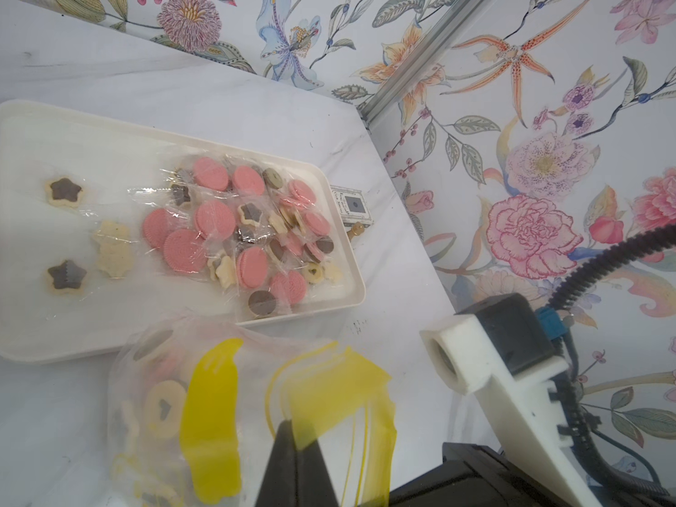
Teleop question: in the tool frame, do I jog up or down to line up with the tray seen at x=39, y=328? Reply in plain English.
Go down.

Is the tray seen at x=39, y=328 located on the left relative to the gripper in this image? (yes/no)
Yes.

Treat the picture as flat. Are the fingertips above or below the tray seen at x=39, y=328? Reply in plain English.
The fingertips appear below the tray seen at x=39, y=328 in the picture.

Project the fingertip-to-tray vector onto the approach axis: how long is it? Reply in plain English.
That'd be 12.5 cm.

